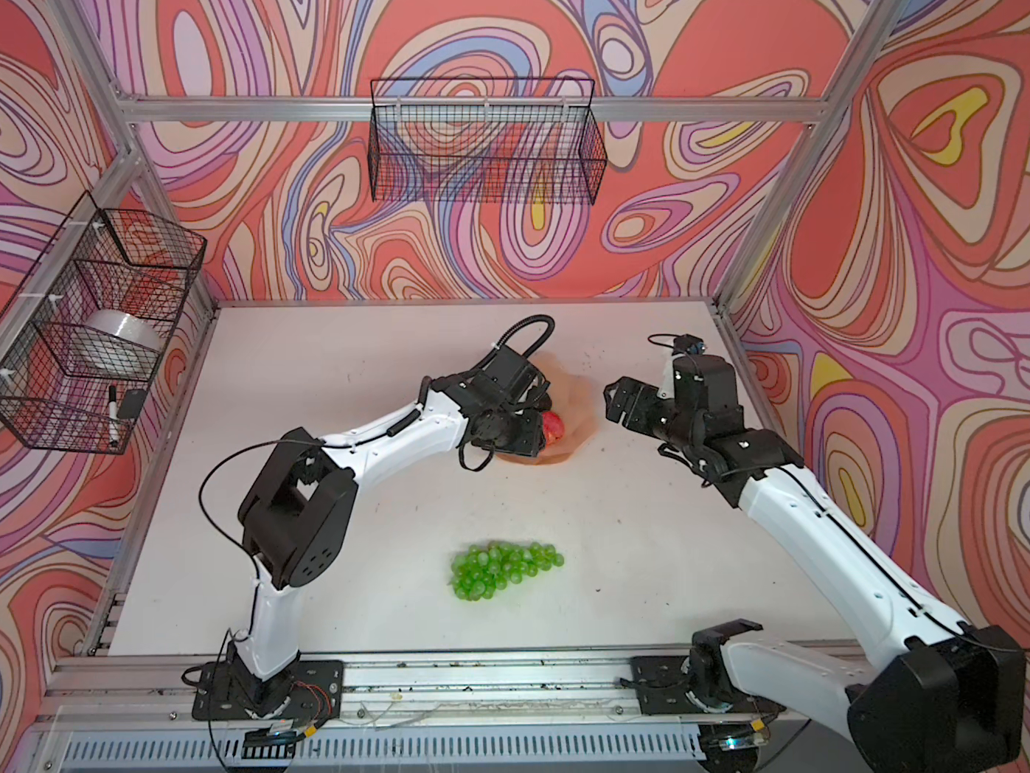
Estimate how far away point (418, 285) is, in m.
1.252
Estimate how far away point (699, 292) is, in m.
1.291
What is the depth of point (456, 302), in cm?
128.3
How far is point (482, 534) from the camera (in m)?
0.899
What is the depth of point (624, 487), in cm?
95.3
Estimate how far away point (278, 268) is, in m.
1.204
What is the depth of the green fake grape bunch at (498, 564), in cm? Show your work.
True span ≈ 15.7 cm
Endpoints: (452, 585), (543, 542)
Span in pixels = √((543 − 452)² + (585 − 542)²) = 101 px
Focal length ≈ 540 px
Distance from the camera = focal length × true span ÷ span in pixels = 540 × 15.7 ÷ 101 = 83.9 cm
